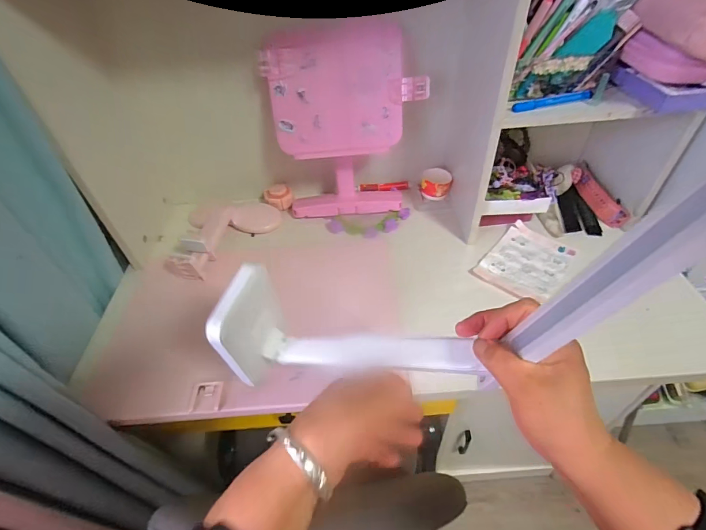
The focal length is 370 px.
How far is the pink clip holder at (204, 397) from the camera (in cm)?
53.0
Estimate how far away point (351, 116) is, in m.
0.645
